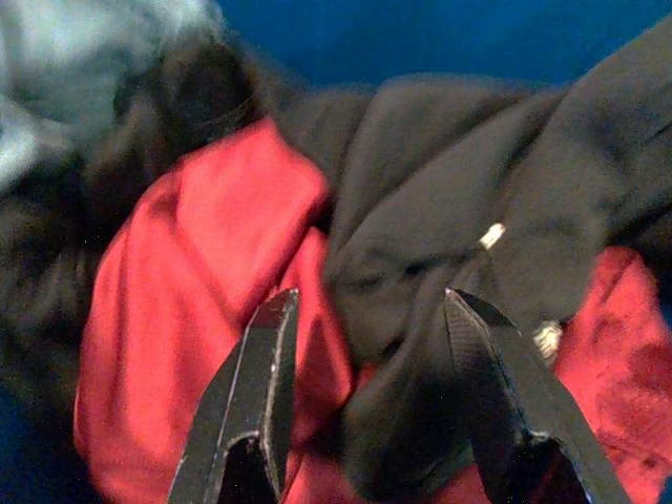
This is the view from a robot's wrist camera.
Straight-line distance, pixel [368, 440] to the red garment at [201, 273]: 7.1 cm.
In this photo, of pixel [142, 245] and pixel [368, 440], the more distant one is pixel [142, 245].
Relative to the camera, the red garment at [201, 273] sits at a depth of 13.6 cm.
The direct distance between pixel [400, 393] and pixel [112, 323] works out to 9.1 cm.
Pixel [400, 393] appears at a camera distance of 11.1 cm.
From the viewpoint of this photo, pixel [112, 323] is 13.4 cm away.
